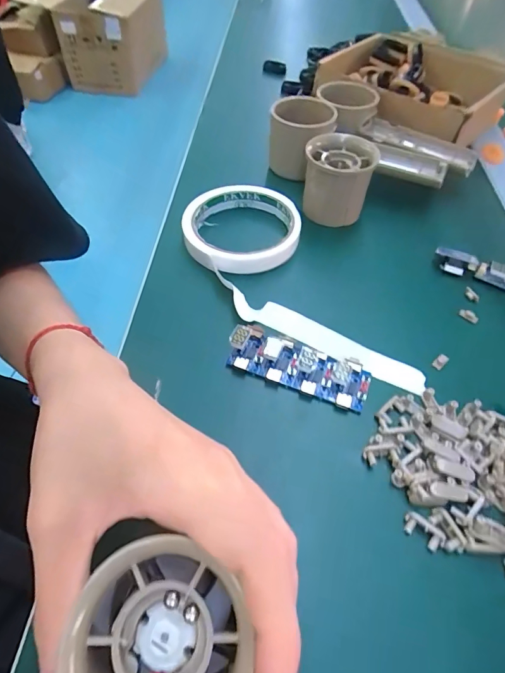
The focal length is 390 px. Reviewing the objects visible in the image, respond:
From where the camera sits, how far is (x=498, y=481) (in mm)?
199

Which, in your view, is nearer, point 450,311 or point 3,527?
point 3,527

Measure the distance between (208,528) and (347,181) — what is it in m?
0.26

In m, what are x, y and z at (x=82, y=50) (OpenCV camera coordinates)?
(-0.718, -1.210, 1.670)

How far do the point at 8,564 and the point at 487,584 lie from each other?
0.936ft

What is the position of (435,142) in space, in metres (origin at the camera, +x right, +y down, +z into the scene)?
(0.170, -0.179, 0.362)

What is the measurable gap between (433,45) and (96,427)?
1.707 ft

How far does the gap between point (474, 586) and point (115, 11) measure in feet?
6.52

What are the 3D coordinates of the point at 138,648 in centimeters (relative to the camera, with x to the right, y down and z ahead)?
(-3.7, 10.1, 12.9)

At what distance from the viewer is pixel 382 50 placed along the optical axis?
17.34 inches

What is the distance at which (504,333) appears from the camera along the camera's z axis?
0.31 m

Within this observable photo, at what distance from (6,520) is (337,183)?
340 mm

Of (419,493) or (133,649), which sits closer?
(133,649)

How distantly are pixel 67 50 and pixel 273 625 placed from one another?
7.205ft

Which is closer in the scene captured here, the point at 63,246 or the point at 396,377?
the point at 396,377

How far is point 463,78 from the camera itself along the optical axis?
1.448ft

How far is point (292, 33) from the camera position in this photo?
0.92 metres

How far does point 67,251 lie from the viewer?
31.8 centimetres

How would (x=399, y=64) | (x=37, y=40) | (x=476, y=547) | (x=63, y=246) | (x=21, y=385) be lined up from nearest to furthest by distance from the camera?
(x=476, y=547), (x=63, y=246), (x=21, y=385), (x=399, y=64), (x=37, y=40)

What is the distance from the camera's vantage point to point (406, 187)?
0.34 metres

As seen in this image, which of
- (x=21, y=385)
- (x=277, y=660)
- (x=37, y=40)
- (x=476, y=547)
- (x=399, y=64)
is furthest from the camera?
(x=37, y=40)

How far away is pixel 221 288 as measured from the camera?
0.944 ft

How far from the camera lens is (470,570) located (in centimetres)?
18.5
